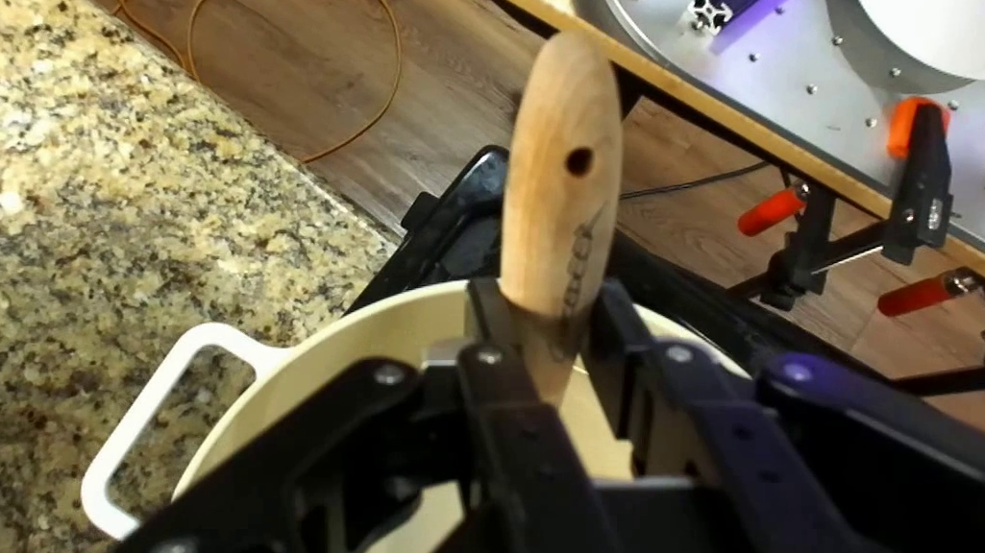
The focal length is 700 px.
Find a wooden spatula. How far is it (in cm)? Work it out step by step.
Location: (561, 175)
Edge pixels: (502, 209), (615, 225)
Apparent span = sqrt((615 - 502)^2 + (225 - 209)^2) = 114 px
True span: about 2.3 cm
Distance = focal length * true span / apparent span = 700 * 2.3 / 114 = 14.1 cm
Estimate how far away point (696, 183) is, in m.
1.40
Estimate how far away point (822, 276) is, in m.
0.48
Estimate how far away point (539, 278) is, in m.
0.15
